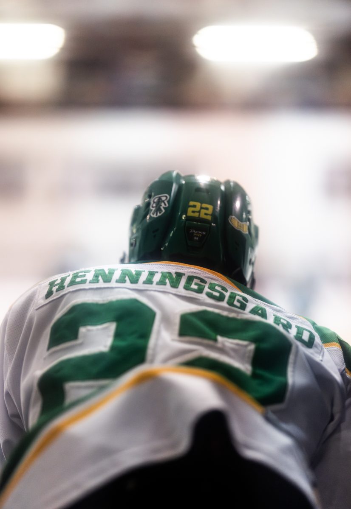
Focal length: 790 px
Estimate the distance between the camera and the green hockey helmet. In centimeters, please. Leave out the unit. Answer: 135.1
